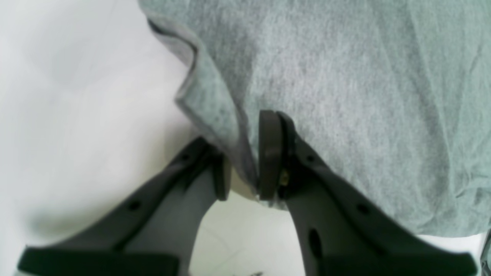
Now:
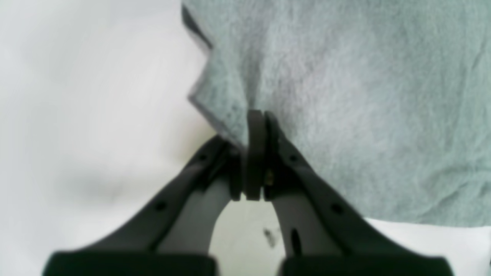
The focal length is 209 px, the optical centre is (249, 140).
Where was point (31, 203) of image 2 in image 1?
out of view
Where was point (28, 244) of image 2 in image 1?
out of view
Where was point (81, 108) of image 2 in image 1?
out of view
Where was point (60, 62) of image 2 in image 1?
out of view
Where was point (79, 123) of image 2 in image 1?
out of view
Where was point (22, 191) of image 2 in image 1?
out of view
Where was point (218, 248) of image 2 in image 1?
out of view
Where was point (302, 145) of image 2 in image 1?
hidden
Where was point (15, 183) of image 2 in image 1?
out of view
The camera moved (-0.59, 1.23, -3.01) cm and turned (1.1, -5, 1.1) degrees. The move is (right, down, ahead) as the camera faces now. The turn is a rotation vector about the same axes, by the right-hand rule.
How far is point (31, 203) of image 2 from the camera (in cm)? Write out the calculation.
In image 1: out of view, so can't triangulate
Depth by eye: about 11.4 cm
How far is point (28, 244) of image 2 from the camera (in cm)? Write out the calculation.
In image 1: out of view, so can't triangulate
Depth by eye: about 11.2 cm
